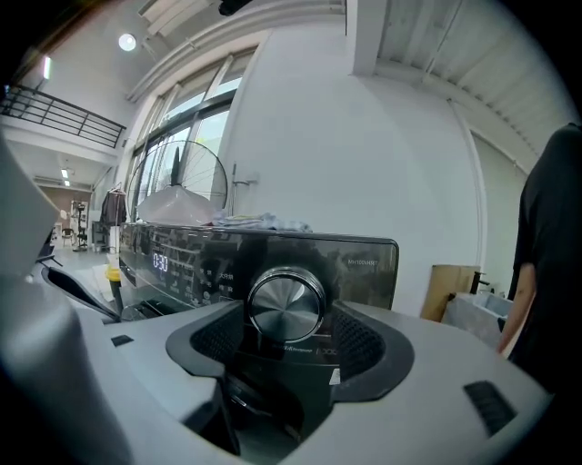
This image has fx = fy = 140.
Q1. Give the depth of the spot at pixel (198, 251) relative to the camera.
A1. ~0.136 metres.

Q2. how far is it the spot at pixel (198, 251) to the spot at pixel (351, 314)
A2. ~0.158 metres.

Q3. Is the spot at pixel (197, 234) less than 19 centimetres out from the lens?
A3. Yes.

